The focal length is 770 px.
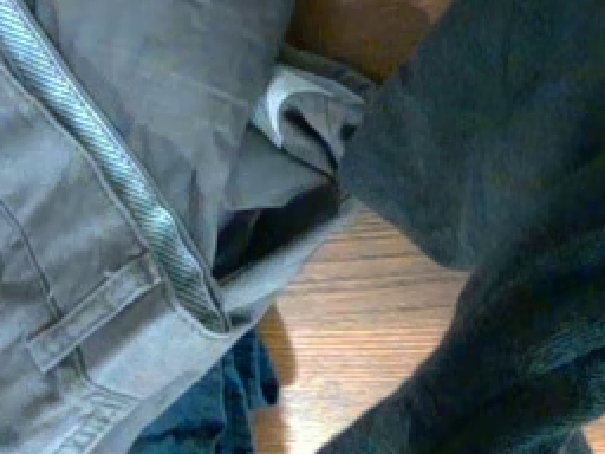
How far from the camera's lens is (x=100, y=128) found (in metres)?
0.262

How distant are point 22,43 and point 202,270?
9.0 centimetres

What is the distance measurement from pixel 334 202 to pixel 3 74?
0.357ft

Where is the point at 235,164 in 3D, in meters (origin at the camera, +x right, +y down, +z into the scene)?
(-0.021, -0.021, 0.268)

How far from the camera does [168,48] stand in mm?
249

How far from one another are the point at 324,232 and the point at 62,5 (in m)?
0.109

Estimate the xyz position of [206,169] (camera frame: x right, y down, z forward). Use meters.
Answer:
(-0.029, -0.018, 0.255)

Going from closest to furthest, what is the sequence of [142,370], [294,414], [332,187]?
1. [142,370]
2. [332,187]
3. [294,414]

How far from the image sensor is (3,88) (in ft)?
0.845

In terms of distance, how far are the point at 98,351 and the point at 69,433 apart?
28 mm

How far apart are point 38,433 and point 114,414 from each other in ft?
0.072

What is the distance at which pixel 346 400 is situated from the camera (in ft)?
1.005

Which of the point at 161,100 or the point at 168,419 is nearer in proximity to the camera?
the point at 161,100

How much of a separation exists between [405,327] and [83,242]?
0.116 meters

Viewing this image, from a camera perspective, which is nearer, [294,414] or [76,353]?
[76,353]

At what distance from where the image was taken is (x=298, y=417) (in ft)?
1.038

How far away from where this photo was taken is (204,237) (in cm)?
26.3

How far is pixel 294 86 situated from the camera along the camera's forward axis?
0.249 metres

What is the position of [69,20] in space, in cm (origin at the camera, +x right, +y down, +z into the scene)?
(-7.1, -6.5, 25.8)

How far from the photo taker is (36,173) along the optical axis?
0.262 metres

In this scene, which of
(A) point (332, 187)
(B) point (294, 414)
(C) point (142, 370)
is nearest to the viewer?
(C) point (142, 370)

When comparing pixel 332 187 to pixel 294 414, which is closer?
pixel 332 187

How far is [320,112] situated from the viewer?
0.809 ft
